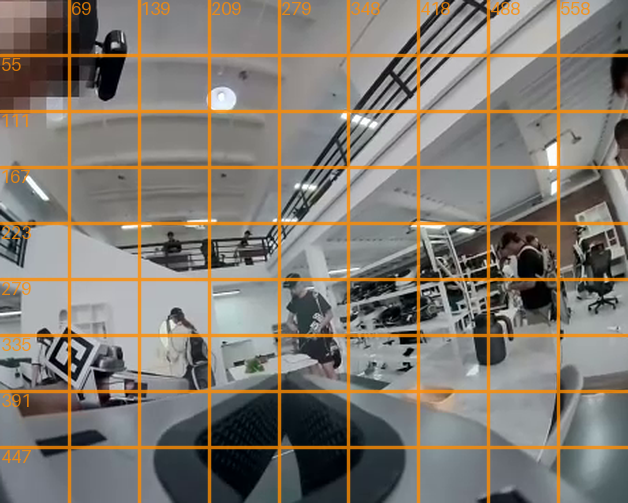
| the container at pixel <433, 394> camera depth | 2 ft |
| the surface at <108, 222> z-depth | 19 ft |
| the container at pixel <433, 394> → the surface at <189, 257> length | 19 ft |
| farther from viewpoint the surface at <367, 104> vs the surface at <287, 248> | the surface at <287, 248> |
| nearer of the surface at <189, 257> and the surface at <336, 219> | the surface at <336, 219> |
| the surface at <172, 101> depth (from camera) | 12 ft |
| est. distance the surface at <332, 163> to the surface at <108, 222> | 28 ft |
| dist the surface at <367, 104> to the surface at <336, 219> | 6 ft |
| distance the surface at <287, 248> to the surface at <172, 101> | 15 ft |
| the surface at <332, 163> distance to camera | 12 ft |
